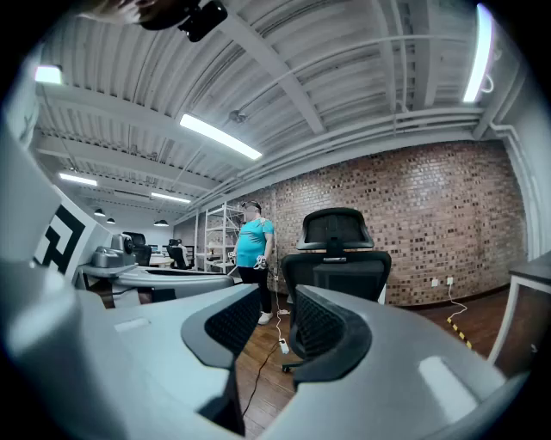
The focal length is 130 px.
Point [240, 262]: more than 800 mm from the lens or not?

Yes

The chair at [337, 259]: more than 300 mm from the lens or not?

Yes

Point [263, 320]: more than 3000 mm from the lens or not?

No

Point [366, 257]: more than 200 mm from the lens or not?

Yes

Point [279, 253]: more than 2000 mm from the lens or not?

Yes

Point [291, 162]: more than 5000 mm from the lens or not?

No

